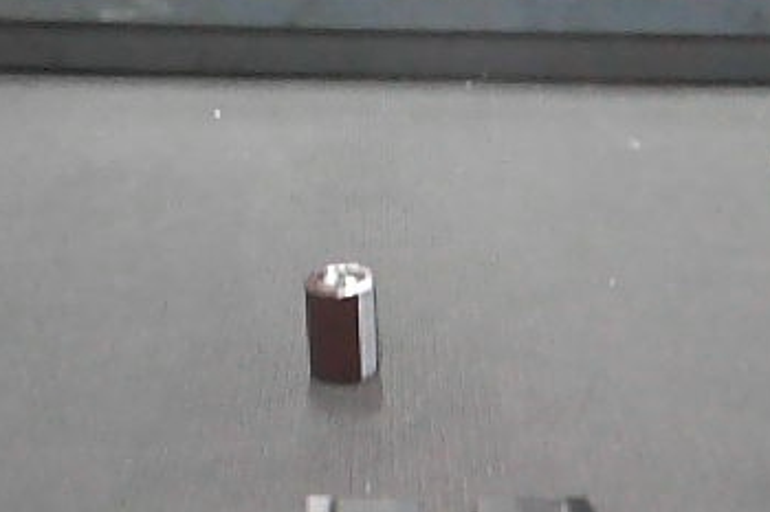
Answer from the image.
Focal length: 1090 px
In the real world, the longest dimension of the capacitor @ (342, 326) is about 2 inches.
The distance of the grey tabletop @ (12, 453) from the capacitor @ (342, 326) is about 5 inches.
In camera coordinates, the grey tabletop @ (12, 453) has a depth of 17 inches.
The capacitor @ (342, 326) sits 18 inches from the camera.
